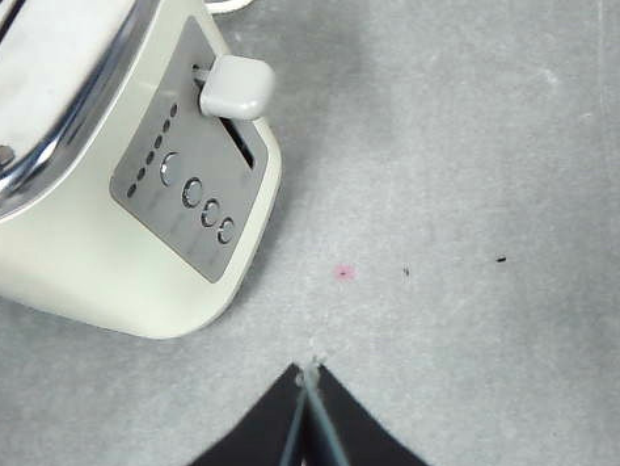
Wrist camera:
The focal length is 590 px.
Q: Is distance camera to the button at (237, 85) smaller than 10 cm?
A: No.
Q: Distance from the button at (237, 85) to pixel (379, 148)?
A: The real-world distance between pixel (379, 148) and the button at (237, 85) is approximately 0.148 m.
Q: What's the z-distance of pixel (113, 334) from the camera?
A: From the viewpoint of this photo, pixel (113, 334) is 0.367 m away.
